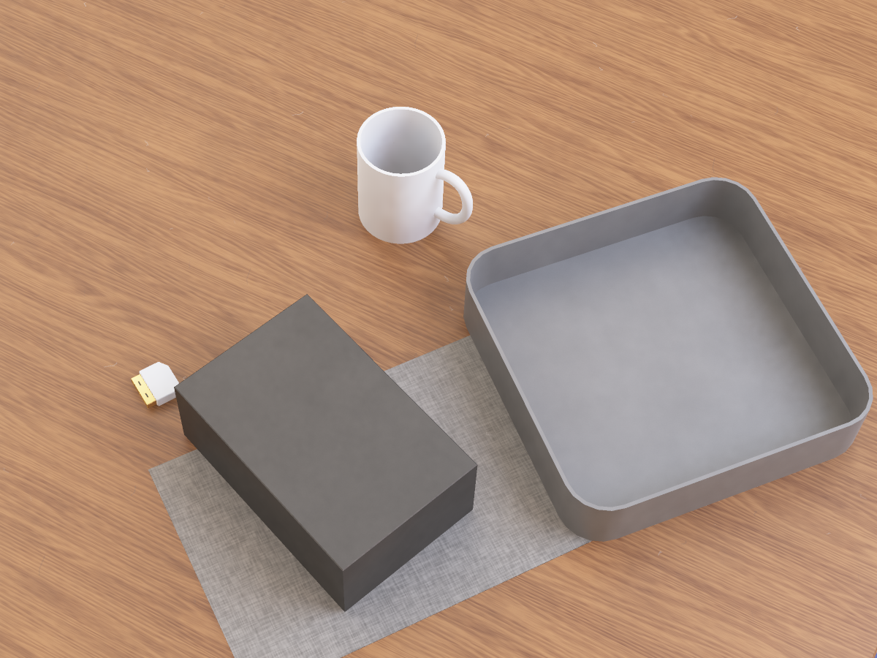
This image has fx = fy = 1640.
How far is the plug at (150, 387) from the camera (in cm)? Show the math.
True size ≈ 3.4 cm
Endpoints: (139, 395), (173, 374)
Size in the image = √((173 − 139)² + (395 − 374)²) = 40 px
Depth = focal length × true size ÷ size in the image = 1640 × 3.4 ÷ 40 = 139.4 cm
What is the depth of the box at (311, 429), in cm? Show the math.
True size ≈ 23.3 cm
Endpoints: (235, 344), (421, 550)
Size in the image = √((421 − 235)² + (550 − 344)²) = 278 px
Depth = focal length × true size ÷ size in the image = 1640 × 23.3 ÷ 278 = 137.5 cm
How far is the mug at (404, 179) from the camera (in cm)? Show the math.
True size ≈ 12.7 cm
Endpoints: (378, 112), (427, 236)
Size in the image = √((427 − 378)² + (236 − 112)²) = 133 px
Depth = focal length × true size ÷ size in the image = 1640 × 12.7 ÷ 133 = 156.6 cm
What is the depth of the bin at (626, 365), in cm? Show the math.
True size ≈ 29.6 cm
Endpoints: (507, 410), (816, 295)
Size in the image = √((816 − 507)² + (410 − 295)²) = 330 px
Depth = focal length × true size ÷ size in the image = 1640 × 29.6 ÷ 330 = 147.1 cm
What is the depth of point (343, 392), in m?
1.36
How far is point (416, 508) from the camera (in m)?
1.31
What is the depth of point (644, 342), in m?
1.49
